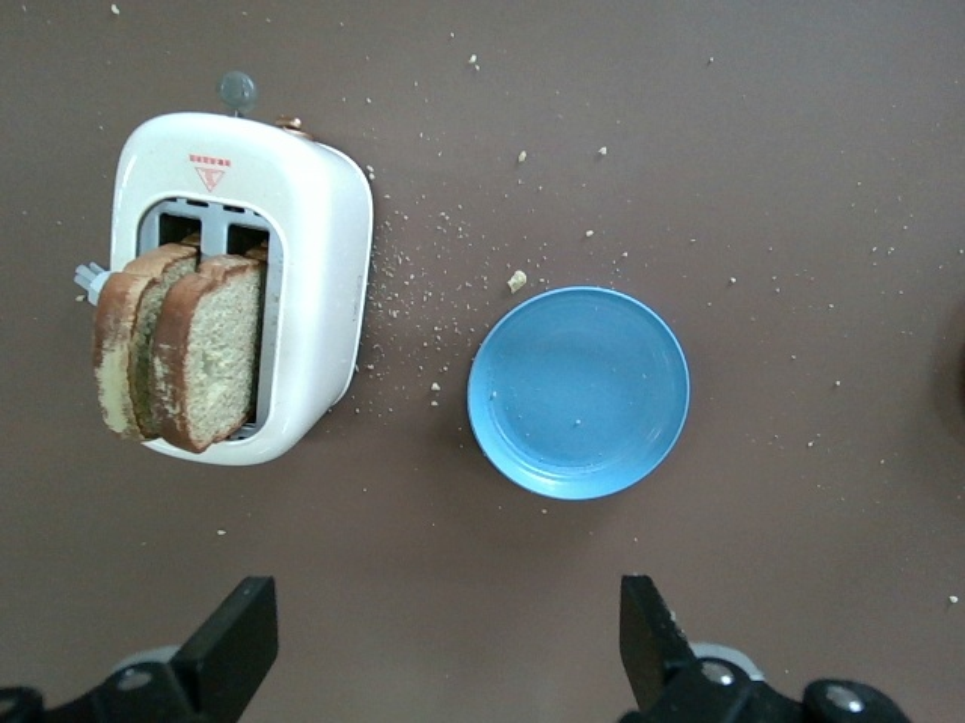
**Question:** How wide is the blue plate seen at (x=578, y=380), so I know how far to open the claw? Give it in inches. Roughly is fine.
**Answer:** roughly 8 inches

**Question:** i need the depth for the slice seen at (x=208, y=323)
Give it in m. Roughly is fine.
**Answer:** roughly 0.31 meters

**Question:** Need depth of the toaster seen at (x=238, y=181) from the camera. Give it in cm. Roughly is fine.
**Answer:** roughly 34 centimeters

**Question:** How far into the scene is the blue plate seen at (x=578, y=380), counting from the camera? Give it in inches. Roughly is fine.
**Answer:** roughly 21 inches

